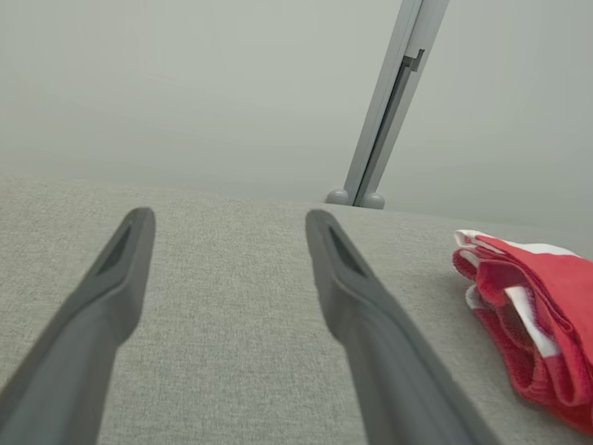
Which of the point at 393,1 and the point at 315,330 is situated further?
the point at 393,1

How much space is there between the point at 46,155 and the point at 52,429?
715 millimetres

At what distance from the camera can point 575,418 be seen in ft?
0.800

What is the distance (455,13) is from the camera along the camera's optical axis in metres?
0.610

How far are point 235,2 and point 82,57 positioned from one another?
24.7 centimetres

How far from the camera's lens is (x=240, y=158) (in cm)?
68.9

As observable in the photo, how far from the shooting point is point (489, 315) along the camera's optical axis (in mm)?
307

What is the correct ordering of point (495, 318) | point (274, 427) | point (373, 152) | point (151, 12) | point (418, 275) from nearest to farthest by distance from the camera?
point (274, 427), point (495, 318), point (418, 275), point (151, 12), point (373, 152)

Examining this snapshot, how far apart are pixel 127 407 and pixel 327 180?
0.584 metres

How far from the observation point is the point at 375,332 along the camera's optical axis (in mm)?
75

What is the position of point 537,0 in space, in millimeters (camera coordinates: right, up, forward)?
(360, 333, 616)

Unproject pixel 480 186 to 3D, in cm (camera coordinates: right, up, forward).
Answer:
(33.9, 6.9, 79.2)

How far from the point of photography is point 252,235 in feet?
1.152

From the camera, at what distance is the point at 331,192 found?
0.750 m

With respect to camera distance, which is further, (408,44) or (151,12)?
(408,44)

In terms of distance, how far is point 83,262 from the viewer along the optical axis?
0.272 metres

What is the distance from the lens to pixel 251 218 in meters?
0.378

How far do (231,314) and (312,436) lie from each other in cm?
8.8

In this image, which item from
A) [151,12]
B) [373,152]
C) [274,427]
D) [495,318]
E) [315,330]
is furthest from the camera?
[373,152]

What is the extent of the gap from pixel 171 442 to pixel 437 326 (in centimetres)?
19.4

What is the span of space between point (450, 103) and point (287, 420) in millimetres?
621

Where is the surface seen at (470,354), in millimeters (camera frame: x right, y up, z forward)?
(113, -87, 284)
